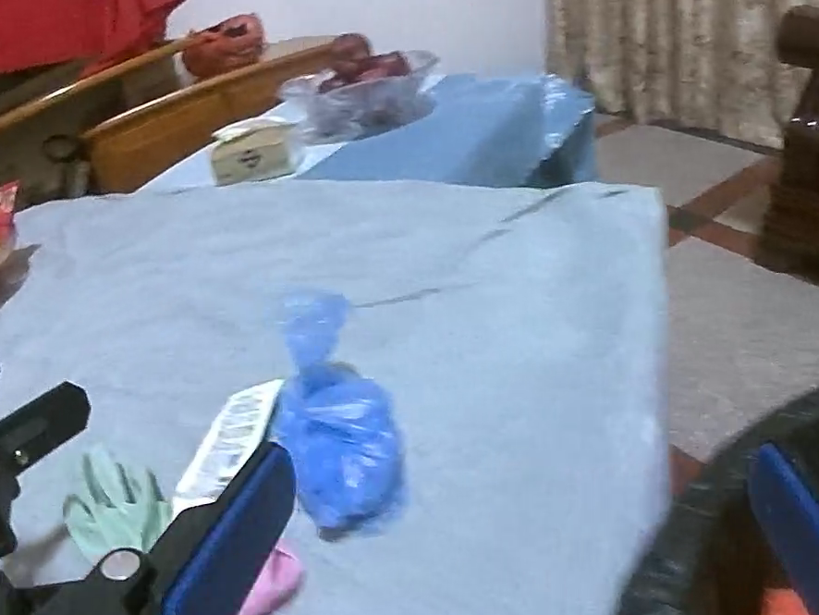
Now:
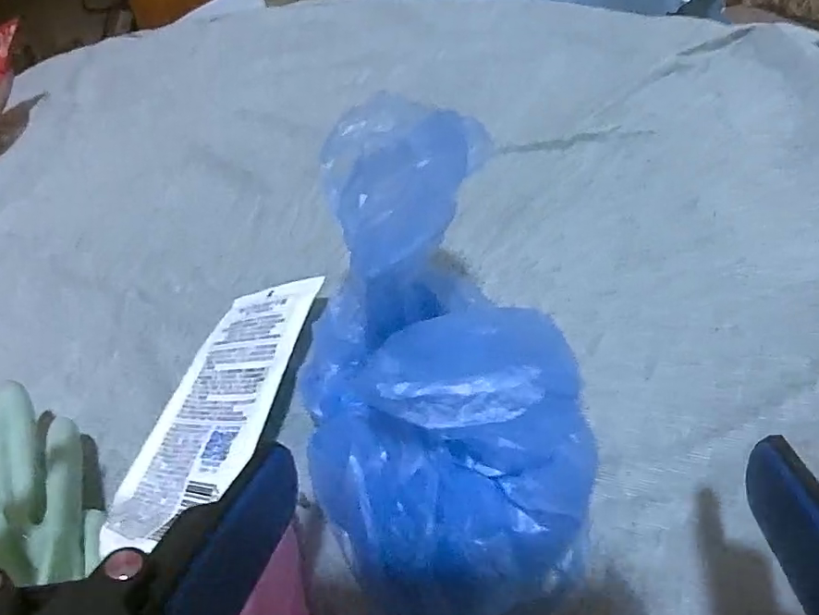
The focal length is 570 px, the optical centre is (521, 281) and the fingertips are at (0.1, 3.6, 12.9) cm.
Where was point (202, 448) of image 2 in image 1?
[225, 462]
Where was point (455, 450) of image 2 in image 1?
[337, 433]
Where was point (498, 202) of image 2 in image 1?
[374, 334]
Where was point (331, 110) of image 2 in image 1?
[273, 277]
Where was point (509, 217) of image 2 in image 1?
[380, 342]
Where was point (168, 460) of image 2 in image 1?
[205, 470]
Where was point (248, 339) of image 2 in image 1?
[243, 412]
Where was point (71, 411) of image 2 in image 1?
[128, 460]
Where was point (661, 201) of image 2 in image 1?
[469, 324]
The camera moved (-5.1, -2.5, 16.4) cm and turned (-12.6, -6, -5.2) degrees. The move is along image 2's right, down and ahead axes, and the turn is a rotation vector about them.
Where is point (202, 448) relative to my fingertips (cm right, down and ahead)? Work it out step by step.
In image 1: (225, 462)
Lens distortion: too large to triangulate
Depth ≈ 14.2 cm
Right of the camera ≈ -9.3 cm
Down from the camera ≈ 4.9 cm
Offset = (right, down, depth) − fingertips = (-9.3, 4.9, 14.2) − (0.1, 3.6, 12.9) = (-9.4, 1.3, 1.3) cm
Between the fingers? no
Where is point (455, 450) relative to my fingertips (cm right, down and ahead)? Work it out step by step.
In image 1: (337, 433)
Lens distortion: too large to triangulate
Depth ≈ 10.5 cm
Right of the camera = (x − centre x) × depth ÷ focal length = (455 − 521) × 10.5 ÷ 570 = -1.2 cm
Down from the camera = (y − centre y) × depth ÷ focal length = (450 − 281) × 10.5 ÷ 570 = 3.1 cm
Offset = (right, down, depth) − fingertips = (-1.2, 3.1, 10.5) − (0.1, 3.6, 12.9) = (-1.3, -0.5, -2.4) cm
Between the fingers? maybe
